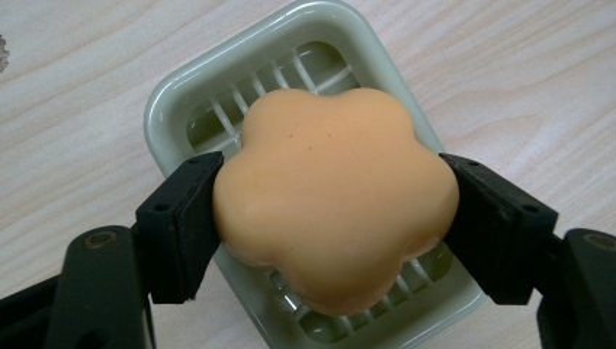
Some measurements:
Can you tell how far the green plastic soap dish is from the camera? The distance from the camera to the green plastic soap dish comes out to 12.1cm.
